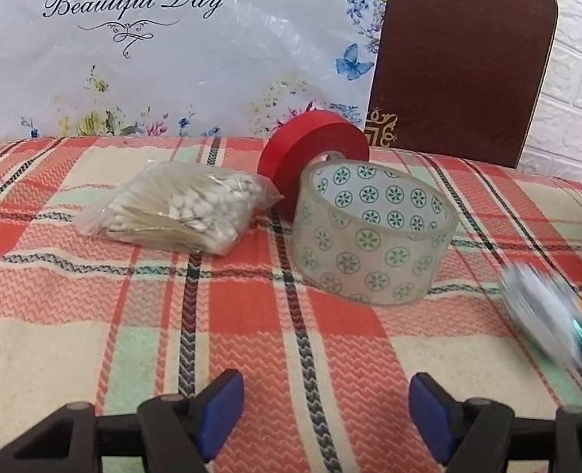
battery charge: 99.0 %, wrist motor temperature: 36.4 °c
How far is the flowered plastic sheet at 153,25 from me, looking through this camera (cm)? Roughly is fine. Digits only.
33
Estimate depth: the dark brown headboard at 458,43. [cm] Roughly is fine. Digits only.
38
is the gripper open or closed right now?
it's open, with a wide gap between the two fingers.
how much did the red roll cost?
i can't tell what it cost from a photo.
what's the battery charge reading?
99.0 %
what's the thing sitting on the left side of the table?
it's a clear plastic bag full of cotton swabs.
